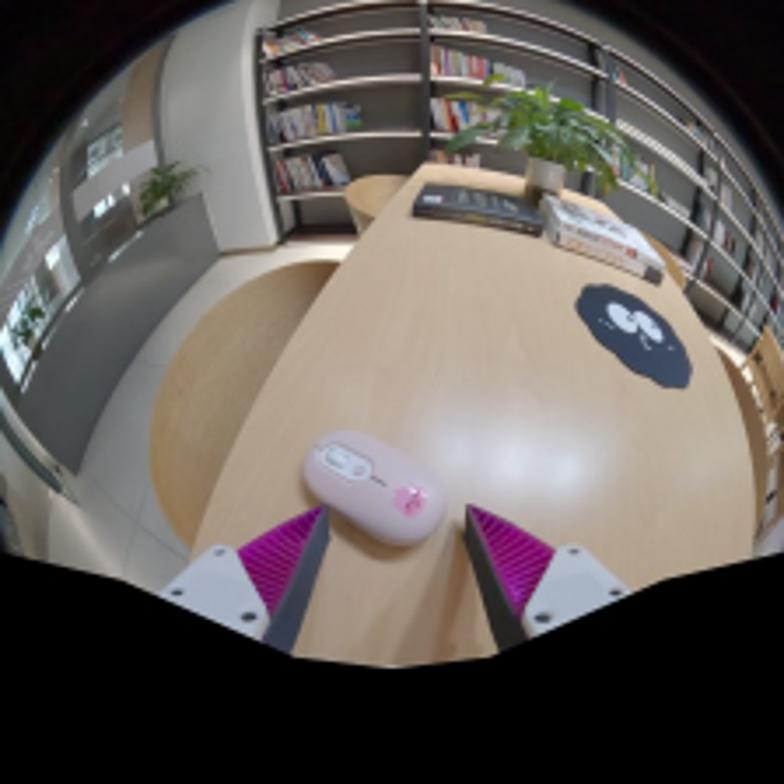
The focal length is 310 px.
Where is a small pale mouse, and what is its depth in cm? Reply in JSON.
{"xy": [397, 498], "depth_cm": 17.7}
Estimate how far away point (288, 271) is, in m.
0.45
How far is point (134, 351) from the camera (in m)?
1.49
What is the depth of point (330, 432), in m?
0.22
